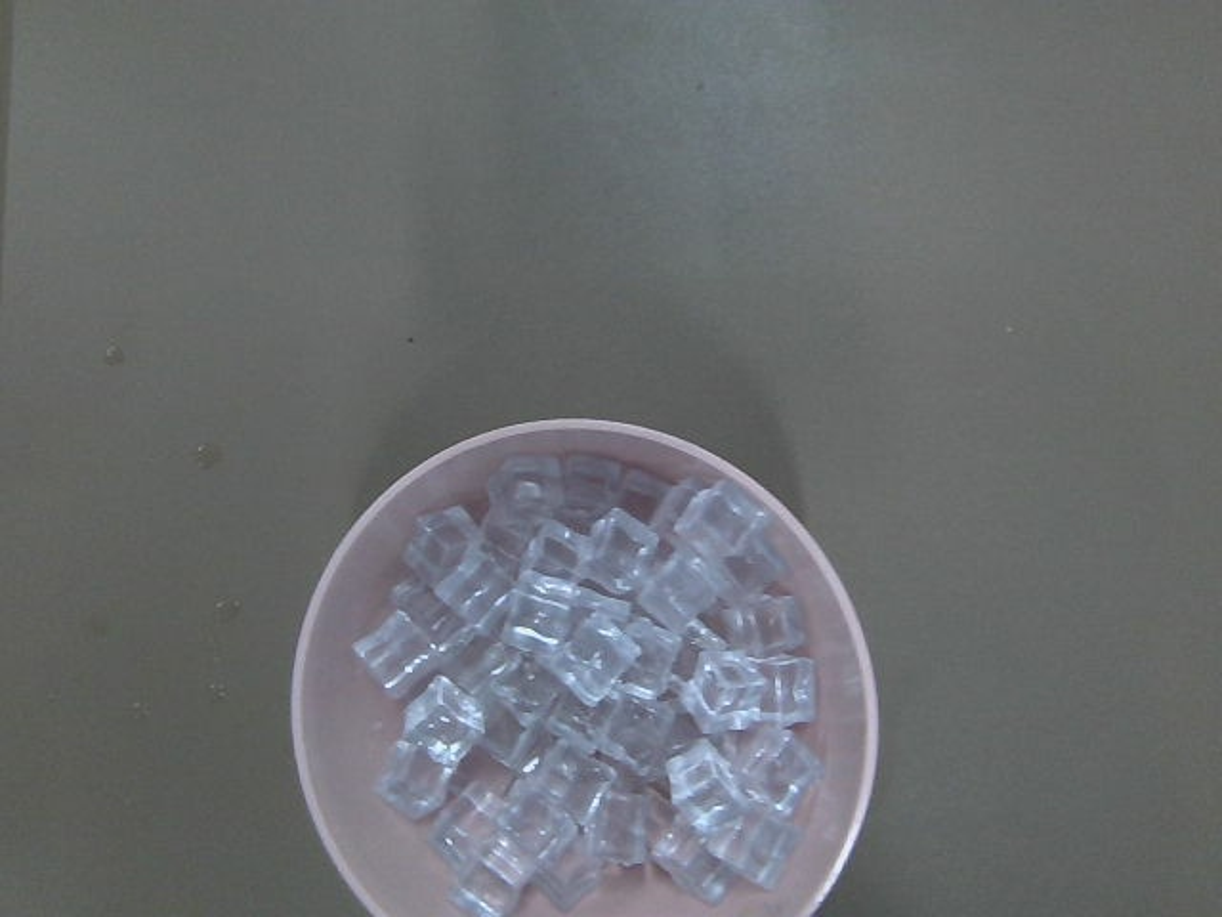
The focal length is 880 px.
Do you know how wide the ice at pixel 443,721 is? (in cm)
About 2.7 cm.

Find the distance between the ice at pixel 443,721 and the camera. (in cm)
Looks like 33.1 cm.

